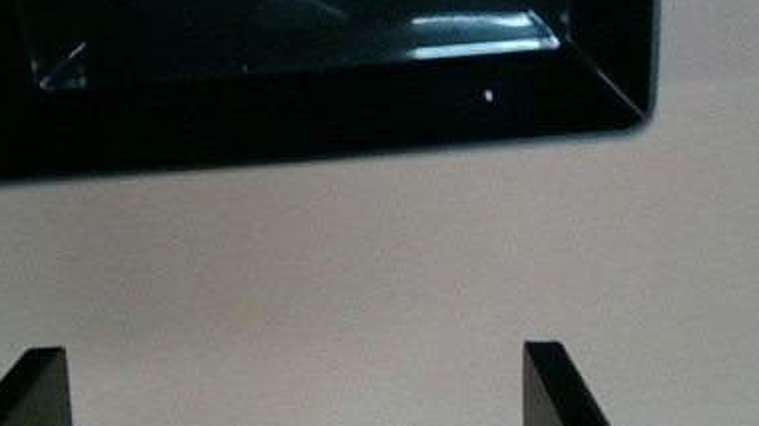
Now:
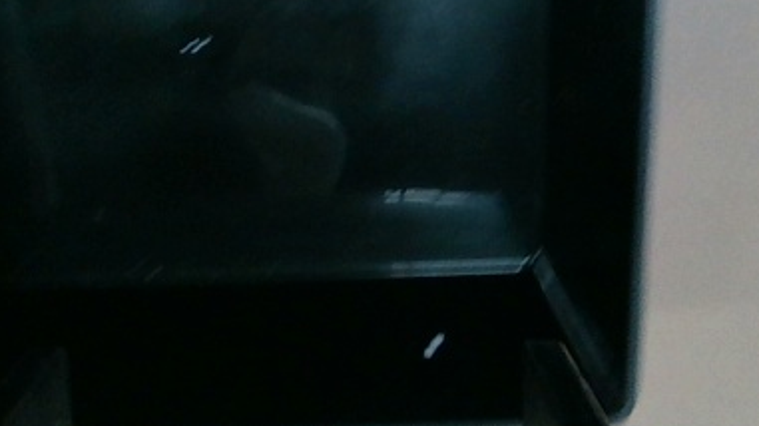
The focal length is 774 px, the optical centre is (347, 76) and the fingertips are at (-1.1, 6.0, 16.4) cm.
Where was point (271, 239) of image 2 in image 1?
[343, 34]
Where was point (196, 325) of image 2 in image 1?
[289, 97]
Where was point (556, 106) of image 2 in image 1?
out of view
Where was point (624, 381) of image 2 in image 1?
[647, 104]
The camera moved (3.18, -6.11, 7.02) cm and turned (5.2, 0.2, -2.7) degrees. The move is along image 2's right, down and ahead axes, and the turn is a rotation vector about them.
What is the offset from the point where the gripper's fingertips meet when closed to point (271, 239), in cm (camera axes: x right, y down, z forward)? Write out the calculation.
Match in image 1: (343, 34)
Lens distortion: small
Without the rotation = (343, 34) rotated by (-5.2, -0.2, 2.7) degrees = (341, 104)
Parallax in y = 104 - 239 = -135 px
Pixels from centre = 104 - 76 = 28 px
Depth = (focal length * move down - pixels from centre * move ahead) / parallax = (774 * (-6.11) - 28 * 7.02) / (-135) = (-4729.14 - 196.56) / (-135) = -4925.7 / (-135) = 36.5 cm
Right of the camera = (x - centre x) * depth / focal length = (271 - 347) * 36.5 / 774 = -3.6 cm
Down from the camera = (y - centre y) * depth / focal length = (239 - 76) * 36.5 / 774 = 7.7 cm
Offset = (right, down, depth) - fingertips = (-3.6, 7.7, 36.5) - (-1.1, 6.0, 16.4) = (-2.5, 1.7, 20.1) cm
If I closed now, would that point be between the fingertips? no
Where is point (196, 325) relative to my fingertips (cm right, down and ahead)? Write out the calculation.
Match in image 1: (289, 97)
Lens distortion: small
Without the rotation = (289, 97) rotated by (-5.2, -0.2, 2.7) degrees = (283, 165)
Parallax in y = 165 - 325 = -160 px
Pixels from centre = 165 - 76 = 89 px
Depth = (focal length * move down - pixels from centre * move ahead) / parallax = (774 * (-6.11) - 89 * 7.02) / (-160) = (-4729.14 - 624.78) / (-160) = -5353.92 / (-160) = 33.5 cm
Right of the camera = (x - centre x) * depth / focal length = (196 - 347) * 33.5 / 774 = -6.5 cm
Down from the camera = (y - centre y) * depth / focal length = (325 - 76) * 33.5 / 774 = 10.8 cm
Offset = (right, down, depth) - fingertips = (-6.5, 10.8, 33.5) - (-1.1, 6.0, 16.4) = (-5.4, 4.8, 17.1) cm
If I closed now, would that point be between the fingertips? no
